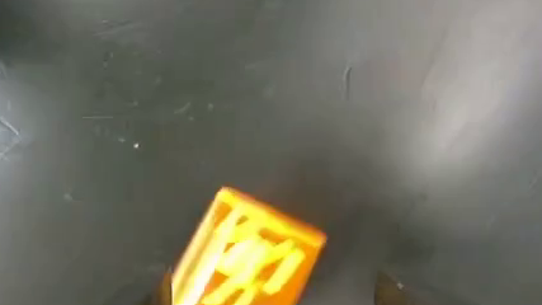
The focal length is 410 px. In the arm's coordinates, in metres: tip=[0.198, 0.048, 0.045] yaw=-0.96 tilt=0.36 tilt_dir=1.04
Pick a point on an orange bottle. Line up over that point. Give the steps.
Orange bottle: pixel (253, 250)
Spot straight below the gripper: (278, 276)
Offset right in the image ≈ -0.007 m
Offset up in the image ≈ 0.007 m
Image right, in the arm's axes = (cos(yaw), sin(yaw)) = (cos(-0.96), sin(-0.96)) = (0.574, -0.819)
Image up, in the arm's axes = (-sin(yaw), cos(yaw)) = (0.819, 0.574)
Move = offset right * image right + offset up * image up = -0.007 * (0.574, -0.819) + 0.007 * (0.819, 0.574) = (0.002, 0.010) m
New position = tip + move = (0.198, 0.048) + (0.002, 0.010) = (0.200, 0.058) m
Length of the move = sqrt(0.002^2 + 0.010^2) = 0.010 m
Lined up before the move (within 0.02 m)? 0.010 < 0.02, so yes
